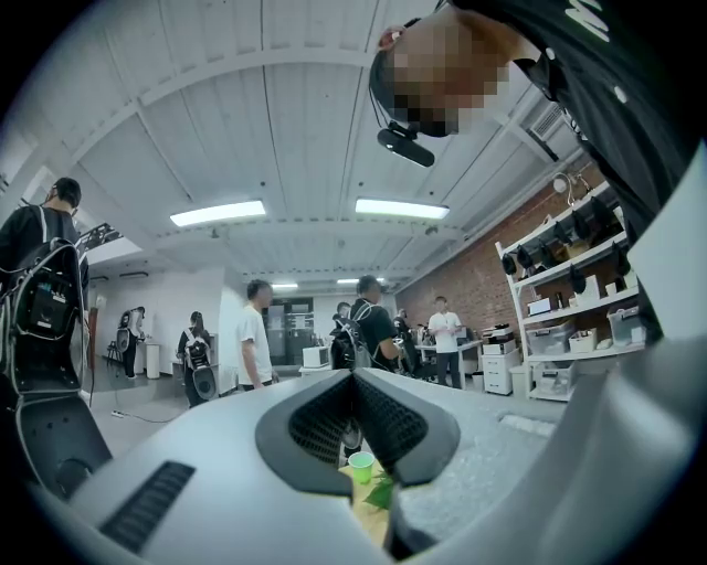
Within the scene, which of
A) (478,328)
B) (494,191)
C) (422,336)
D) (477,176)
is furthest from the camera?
(422,336)

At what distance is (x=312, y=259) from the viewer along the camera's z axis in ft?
12.398

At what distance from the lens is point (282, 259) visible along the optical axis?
11.832ft

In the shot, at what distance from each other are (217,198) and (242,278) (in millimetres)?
2885

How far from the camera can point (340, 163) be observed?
1.597m

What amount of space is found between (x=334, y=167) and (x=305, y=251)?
6.578ft

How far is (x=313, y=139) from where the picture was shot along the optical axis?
1.292m

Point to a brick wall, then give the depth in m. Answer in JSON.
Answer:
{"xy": [486, 277], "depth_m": 2.522}

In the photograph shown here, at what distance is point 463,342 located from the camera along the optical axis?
8.739 feet

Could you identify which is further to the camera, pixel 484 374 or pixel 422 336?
pixel 422 336

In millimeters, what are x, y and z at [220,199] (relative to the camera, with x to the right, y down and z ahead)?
(-1748, -1128, 1715)

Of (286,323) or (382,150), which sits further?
(286,323)

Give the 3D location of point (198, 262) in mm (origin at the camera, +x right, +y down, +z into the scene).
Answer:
(-3602, -527, 3048)

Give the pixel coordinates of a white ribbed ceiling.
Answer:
[298, 123]

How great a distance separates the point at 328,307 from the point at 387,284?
2056mm

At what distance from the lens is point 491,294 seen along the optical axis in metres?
2.445

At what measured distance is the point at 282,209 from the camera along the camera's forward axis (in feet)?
7.005

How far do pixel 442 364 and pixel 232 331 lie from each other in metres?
4.384

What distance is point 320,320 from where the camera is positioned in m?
5.026
